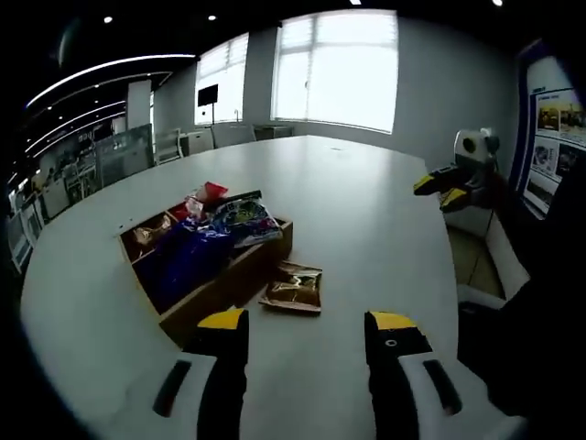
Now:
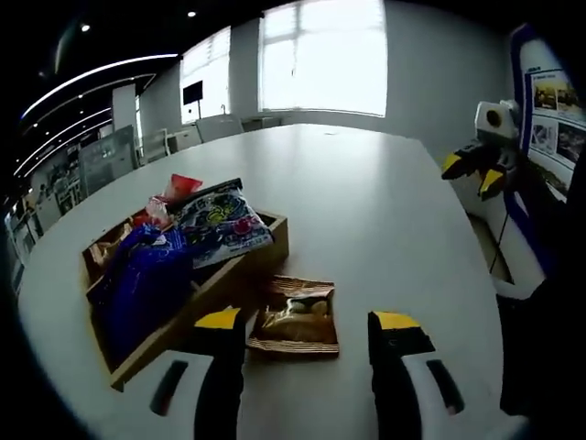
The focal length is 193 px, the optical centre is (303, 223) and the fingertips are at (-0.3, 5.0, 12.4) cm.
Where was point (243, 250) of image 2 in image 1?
[263, 239]
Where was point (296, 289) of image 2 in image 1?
[295, 270]
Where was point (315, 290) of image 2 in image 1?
[308, 272]
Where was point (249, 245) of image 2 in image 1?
[267, 236]
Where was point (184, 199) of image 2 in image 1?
[217, 202]
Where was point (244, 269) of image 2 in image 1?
[262, 253]
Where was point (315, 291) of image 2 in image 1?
[308, 272]
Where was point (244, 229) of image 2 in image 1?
[264, 226]
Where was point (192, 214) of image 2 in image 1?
[224, 213]
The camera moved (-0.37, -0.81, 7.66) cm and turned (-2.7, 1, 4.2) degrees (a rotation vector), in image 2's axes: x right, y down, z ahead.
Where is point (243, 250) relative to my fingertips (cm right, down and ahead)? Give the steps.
Same point in image 1: (263, 239)
Lens distortion: small
With the camera's turn undone = (263, 239) rotated by (2.7, -1, -4.2) degrees = (261, 233)
Parallax in x = 261 - 243 = 18 px
Pixels from centre = 261 - 303 = -42 px
Depth = (focal length * move right - pixels from centre * move ahead) / parallax = (193 * (-0.37) - (-42) * 7.66) / 18 = (-71.41 - (-321.72)) / 18 = 250.31 / 18 = 13.9 cm
Right of the camera ≈ -4.6 cm
Down from the camera ≈ 2.0 cm
From the fingertips = (right, down, depth) - fingertips = (-4.6, 2.0, 13.9) - (-0.3, 5.0, 12.4) = (-4.3, -3.0, 1.5) cm
Would closing now pinch that exact spot? no
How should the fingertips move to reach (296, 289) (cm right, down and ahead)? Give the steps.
Same point in image 1: (295, 270)
Lens distortion: small
With the camera's turn undone = (295, 270) rotated by (2.7, -1, -4.2) degrees = (295, 261)
Parallax in y = 261 - 289 = -28 px
Pixels from centre = 261 - 223 = 38 px
Depth = (focal length * move down - pixels from centre * move ahead) / parallax = (193 * (-0.81) - 38 * 7.66) / (-28) = (-156.33 - 291.08) / (-28) = -447.41 / (-28) = 16.0 cm
Right of the camera ≈ -0.7 cm
Down from the camera ≈ 5.7 cm
From the fingertips = (right, down, depth) - fingertips = (-0.7, 5.7, 16.0) - (-0.3, 5.0, 12.4) = (-0.4, 0.7, 3.6) cm
Would closing now pinch that exact spot? no
